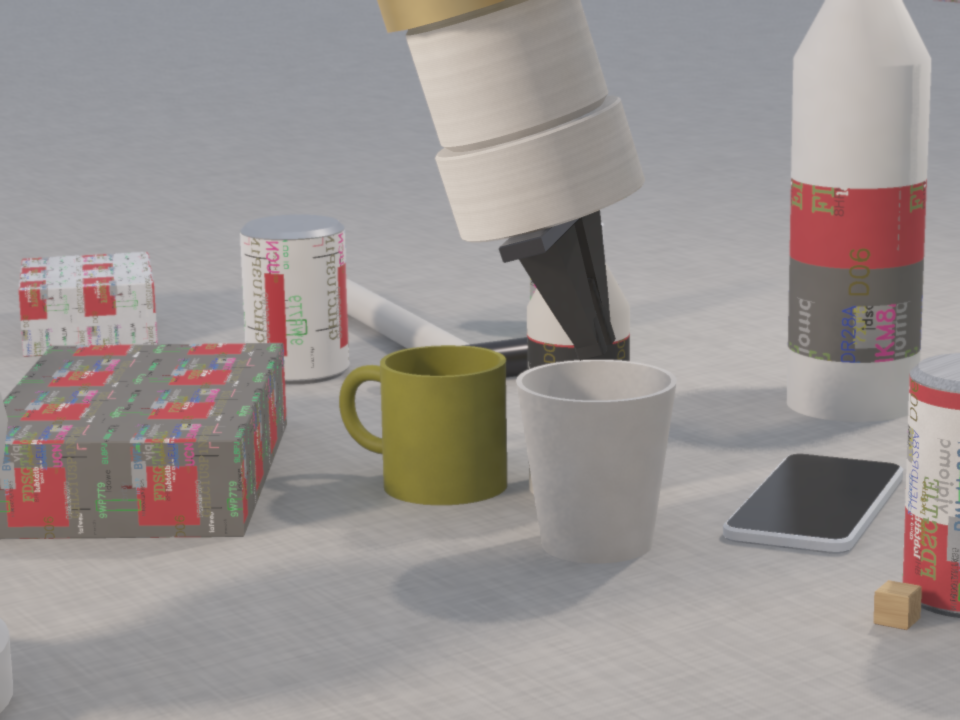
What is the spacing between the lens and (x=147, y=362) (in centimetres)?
135.6

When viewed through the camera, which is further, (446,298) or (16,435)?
(446,298)

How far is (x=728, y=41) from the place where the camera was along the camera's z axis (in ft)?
11.72

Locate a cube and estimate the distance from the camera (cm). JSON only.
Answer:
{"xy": [897, 605], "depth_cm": 105.0}

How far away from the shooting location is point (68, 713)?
0.97m

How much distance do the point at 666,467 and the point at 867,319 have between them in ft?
0.59

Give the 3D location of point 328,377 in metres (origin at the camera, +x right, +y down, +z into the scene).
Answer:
(-0.108, 0.012, 1.519)

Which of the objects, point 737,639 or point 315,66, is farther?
point 315,66

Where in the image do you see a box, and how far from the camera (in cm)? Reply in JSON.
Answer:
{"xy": [86, 301], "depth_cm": 160.2}

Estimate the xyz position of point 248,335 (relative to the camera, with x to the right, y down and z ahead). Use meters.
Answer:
(-0.165, -0.017, 1.521)

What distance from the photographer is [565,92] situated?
2.424 feet

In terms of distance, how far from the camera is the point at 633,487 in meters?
1.14

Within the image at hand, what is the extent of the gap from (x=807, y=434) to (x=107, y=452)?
45.7 cm

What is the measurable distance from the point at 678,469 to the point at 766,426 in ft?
0.36

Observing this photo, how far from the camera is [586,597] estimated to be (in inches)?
43.38

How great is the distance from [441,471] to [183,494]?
15.2 cm

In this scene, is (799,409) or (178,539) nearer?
(178,539)

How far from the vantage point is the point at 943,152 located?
243.7 cm

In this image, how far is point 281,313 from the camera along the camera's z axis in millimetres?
1498
